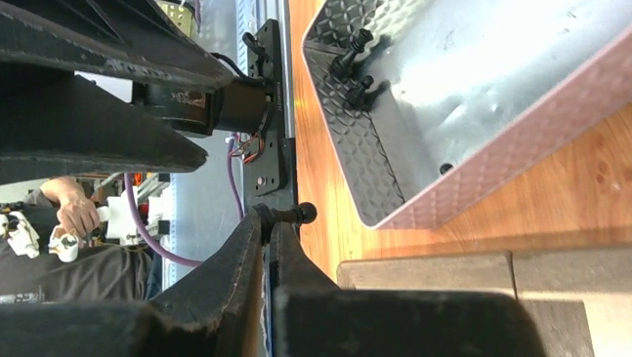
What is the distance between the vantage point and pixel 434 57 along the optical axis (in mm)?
280

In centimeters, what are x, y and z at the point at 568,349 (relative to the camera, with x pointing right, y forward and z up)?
(10.4, 18.0, -7.1)

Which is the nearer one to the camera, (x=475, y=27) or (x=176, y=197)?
(x=475, y=27)

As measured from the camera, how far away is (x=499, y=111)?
23.8cm

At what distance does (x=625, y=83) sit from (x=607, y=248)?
0.07m

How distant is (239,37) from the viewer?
22.48 inches

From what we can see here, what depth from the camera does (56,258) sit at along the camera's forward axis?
3.342 feet

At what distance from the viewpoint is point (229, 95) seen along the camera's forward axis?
0.43m

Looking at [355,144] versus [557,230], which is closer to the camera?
[557,230]

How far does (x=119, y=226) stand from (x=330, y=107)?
0.94m

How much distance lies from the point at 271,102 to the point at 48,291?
880 millimetres

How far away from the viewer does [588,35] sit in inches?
7.92

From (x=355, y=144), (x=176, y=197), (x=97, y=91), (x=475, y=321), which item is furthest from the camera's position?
(x=176, y=197)

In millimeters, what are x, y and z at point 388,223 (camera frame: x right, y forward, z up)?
(41, 244, -26)

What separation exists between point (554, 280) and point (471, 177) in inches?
2.29

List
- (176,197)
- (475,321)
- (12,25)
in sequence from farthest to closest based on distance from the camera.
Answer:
(176,197), (12,25), (475,321)

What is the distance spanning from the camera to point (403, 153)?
0.30 meters

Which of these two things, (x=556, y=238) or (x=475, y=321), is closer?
(x=475, y=321)

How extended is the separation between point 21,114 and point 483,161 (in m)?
0.20

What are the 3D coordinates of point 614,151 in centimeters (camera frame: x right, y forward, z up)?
(13.1, 19.3, 1.2)

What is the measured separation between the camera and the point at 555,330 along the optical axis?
185mm

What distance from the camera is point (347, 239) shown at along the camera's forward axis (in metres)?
0.35

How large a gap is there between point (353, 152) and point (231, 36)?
1.277ft
